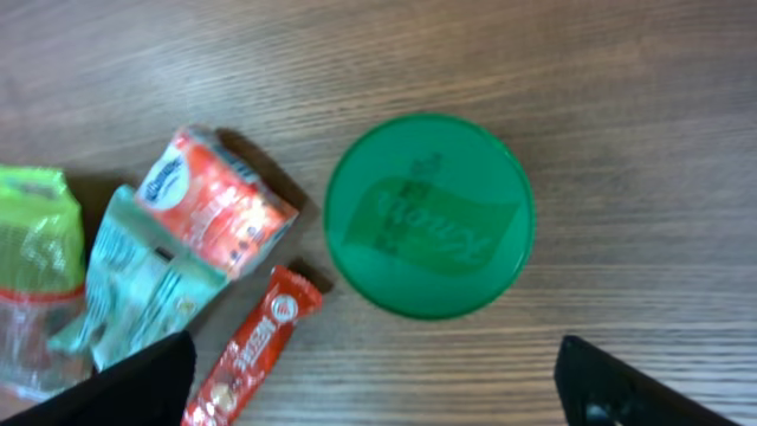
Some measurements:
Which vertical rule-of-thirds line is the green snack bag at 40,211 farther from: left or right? right
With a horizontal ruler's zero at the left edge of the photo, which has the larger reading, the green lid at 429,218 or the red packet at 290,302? the green lid
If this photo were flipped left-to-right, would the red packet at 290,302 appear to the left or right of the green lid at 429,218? right
